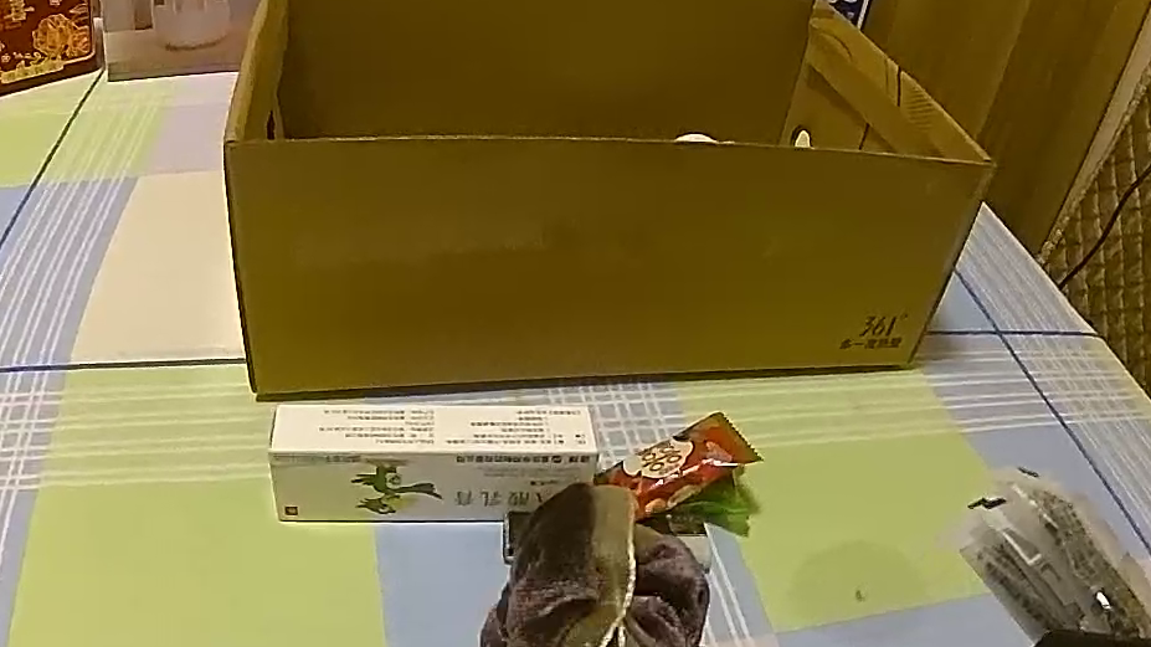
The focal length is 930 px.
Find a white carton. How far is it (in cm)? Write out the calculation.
Location: (347, 463)
Endpoints: (270, 461), (596, 461)
Size in pixels = 596 - 270 = 326 px
Physical size ~ 12.6 cm
Depth = focal length * physical size / size in pixels = 930 * 12.6 / 326 = 35.9 cm
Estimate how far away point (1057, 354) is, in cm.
52.6
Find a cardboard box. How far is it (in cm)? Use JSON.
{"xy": [463, 189], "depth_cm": 34.4}
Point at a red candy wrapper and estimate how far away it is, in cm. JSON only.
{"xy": [712, 452], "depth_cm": 38.0}
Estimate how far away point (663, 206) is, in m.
0.370
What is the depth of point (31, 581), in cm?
31.1
